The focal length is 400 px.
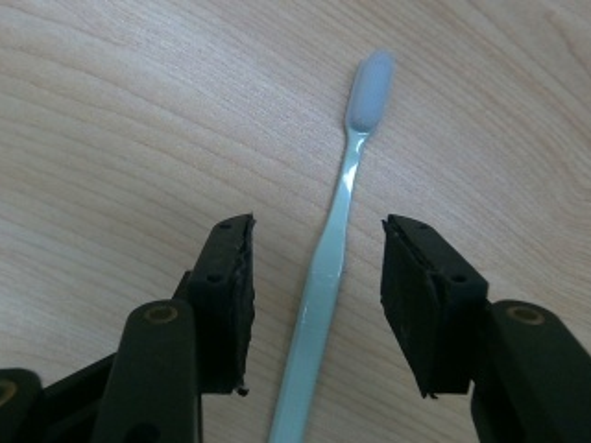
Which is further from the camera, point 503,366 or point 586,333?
point 586,333

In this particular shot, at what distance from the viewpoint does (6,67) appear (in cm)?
14.2

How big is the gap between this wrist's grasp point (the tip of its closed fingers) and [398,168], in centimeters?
5.9

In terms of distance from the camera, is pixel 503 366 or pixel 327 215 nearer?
pixel 503 366

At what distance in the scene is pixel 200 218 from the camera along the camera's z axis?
0.15 metres

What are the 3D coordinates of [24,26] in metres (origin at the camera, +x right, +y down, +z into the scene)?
(-0.097, -0.070, 0.141)

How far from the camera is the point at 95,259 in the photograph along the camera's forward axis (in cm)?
14.9

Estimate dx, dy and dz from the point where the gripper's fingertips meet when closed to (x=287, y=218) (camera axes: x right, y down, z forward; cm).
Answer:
(-0.9, -0.8, 4.0)

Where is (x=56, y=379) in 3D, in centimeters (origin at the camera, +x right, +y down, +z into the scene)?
(-9.3, 6.1, 15.2)

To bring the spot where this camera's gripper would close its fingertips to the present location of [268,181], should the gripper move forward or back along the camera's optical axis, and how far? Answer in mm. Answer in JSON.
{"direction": "forward", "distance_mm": 39}

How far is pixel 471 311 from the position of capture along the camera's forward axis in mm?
73

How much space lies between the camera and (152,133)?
0.15 metres

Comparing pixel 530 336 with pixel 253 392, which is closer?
pixel 530 336

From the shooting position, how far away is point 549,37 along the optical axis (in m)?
0.15

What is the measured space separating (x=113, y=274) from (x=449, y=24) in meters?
0.16

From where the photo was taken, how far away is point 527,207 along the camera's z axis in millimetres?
159

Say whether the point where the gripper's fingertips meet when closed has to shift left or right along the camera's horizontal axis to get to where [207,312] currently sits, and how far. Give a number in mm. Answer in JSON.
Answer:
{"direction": "left", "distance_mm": 22}

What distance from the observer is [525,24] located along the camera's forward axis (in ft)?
0.50

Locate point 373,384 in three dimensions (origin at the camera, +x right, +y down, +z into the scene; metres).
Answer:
(0.031, 0.066, 0.161)

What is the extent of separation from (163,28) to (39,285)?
106mm

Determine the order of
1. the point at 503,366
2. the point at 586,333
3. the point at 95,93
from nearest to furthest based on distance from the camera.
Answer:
the point at 503,366 → the point at 95,93 → the point at 586,333

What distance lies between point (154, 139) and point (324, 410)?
0.409 ft

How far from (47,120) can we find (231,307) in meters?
0.12

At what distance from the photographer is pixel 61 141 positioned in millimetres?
145

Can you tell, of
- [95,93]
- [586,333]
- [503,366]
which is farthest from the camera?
[586,333]

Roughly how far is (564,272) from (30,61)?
219 millimetres

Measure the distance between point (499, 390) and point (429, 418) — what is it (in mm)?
115
